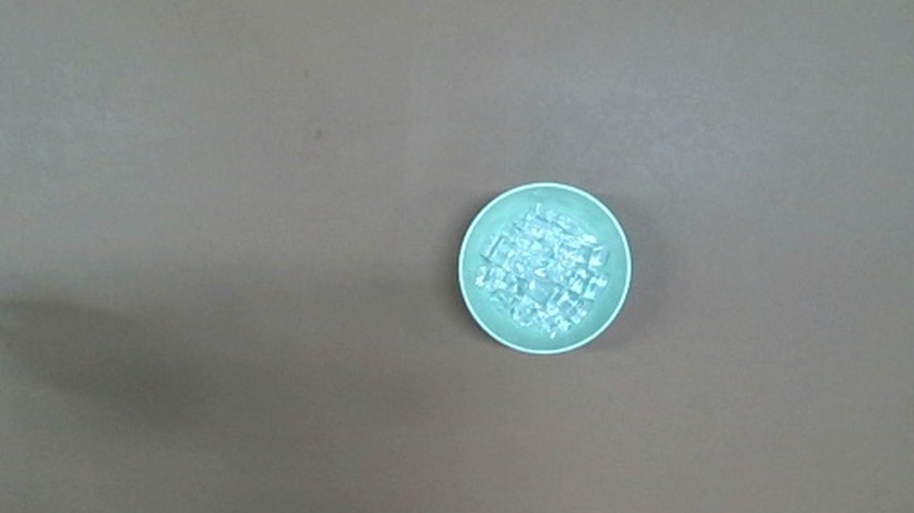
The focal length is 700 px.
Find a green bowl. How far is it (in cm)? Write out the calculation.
Pixel: (508, 207)
Edge pixels: (459, 268), (630, 268)
Apparent size = 630 − 459 = 171 px
Physical size ≈ 13.9 cm
Depth = focal length × physical size ÷ apparent size = 700 × 13.9 ÷ 171 = 56.9 cm
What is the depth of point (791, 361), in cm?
61.8
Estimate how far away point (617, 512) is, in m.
0.644
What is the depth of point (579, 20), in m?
0.573
